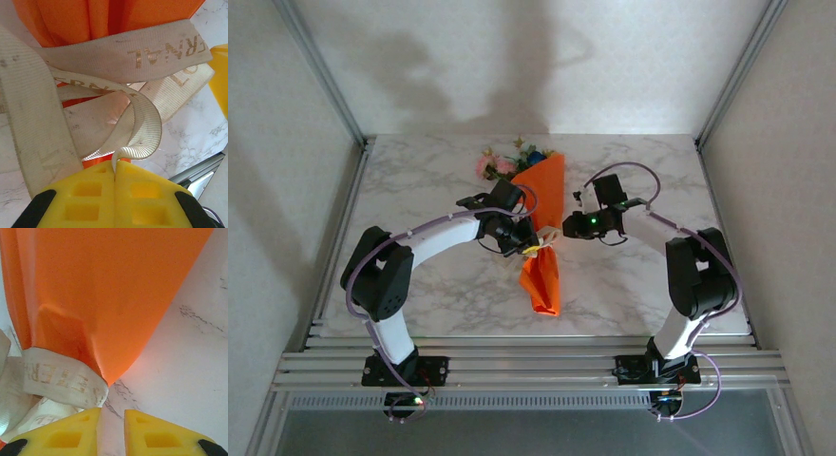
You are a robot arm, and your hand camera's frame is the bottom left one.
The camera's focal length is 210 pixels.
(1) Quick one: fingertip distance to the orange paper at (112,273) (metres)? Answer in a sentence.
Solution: That's about 0.068 m.
